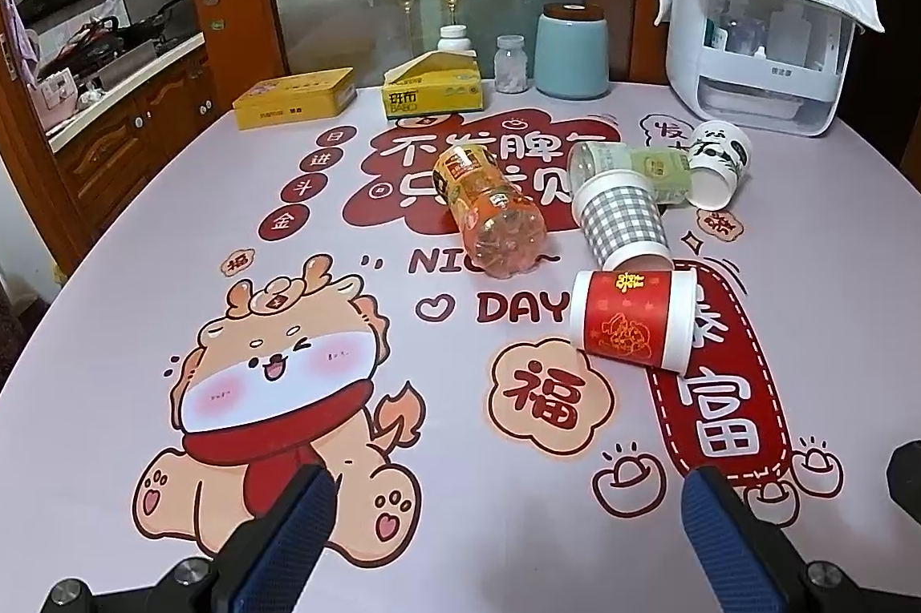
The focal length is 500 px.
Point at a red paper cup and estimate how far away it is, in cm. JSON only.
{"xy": [629, 316], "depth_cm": 29.3}
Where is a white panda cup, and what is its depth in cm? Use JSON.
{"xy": [718, 146], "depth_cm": 43.5}
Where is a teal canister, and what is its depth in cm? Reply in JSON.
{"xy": [571, 52], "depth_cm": 59.9}
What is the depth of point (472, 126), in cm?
59.4
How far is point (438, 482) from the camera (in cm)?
27.8
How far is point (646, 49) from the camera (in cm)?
68.7
